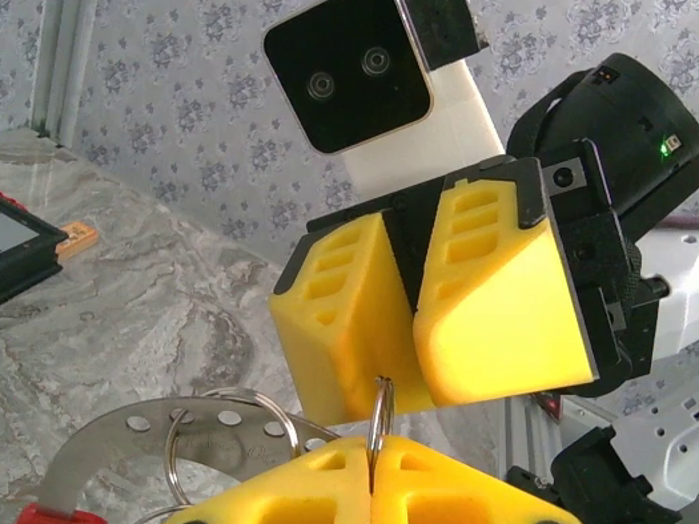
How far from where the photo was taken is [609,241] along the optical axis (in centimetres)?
14.9

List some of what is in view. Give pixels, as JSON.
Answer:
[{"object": "keyring", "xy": [175, 419]}]

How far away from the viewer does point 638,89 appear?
0.670 ft

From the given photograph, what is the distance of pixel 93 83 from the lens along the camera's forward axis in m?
0.74

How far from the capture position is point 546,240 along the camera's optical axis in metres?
0.10

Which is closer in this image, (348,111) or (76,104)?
(348,111)

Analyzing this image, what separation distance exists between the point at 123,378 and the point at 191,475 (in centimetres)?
10.8

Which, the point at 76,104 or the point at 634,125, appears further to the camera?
the point at 76,104

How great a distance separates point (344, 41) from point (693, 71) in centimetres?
57.8

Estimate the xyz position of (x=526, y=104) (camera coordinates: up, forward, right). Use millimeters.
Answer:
(188, 619, 211)

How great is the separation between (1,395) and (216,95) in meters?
0.46

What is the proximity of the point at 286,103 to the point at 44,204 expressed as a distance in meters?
0.31

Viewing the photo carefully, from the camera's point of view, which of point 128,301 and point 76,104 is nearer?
point 128,301

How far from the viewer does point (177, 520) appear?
65mm

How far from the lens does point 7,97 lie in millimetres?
693

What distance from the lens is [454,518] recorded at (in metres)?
0.07

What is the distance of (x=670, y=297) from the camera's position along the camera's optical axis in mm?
255

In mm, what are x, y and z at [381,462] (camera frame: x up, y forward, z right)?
(-30, 78, 5)
